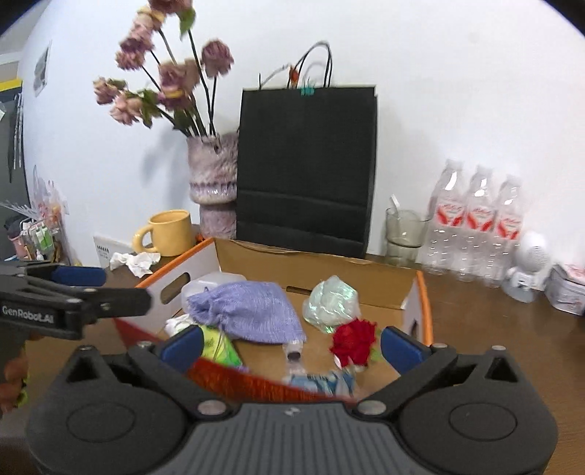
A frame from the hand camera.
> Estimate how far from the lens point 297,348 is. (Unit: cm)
Approximately 30.9 cm
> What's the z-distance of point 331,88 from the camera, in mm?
Approximately 373 mm
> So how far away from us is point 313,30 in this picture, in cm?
Approximately 41.0 cm
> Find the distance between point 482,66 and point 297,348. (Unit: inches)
Approximately 23.1 in
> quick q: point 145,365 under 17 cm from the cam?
Yes
